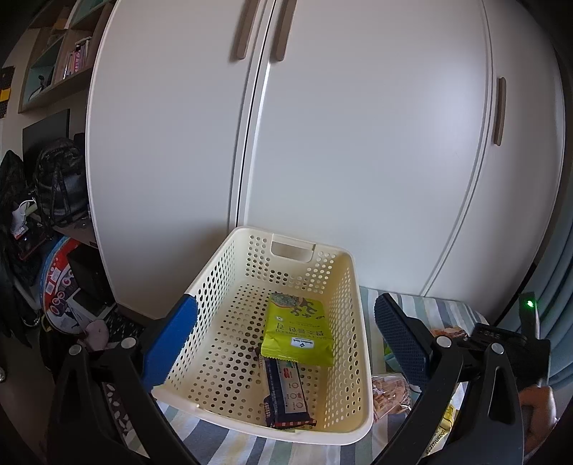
[INFO] the spot at pixel <109, 319> observed depth: 22 inches.
[INFO] depth to the spot at pixel <275, 149>: 13 inches.
[INFO] camera range to the spot at pixel <169, 90>: 11 inches.
[INFO] the spot at pixel <389, 190> depth value: 13 inches.
[INFO] measured distance the spot at pixel <468, 220> to the spot at pixel <175, 173>: 23 inches.
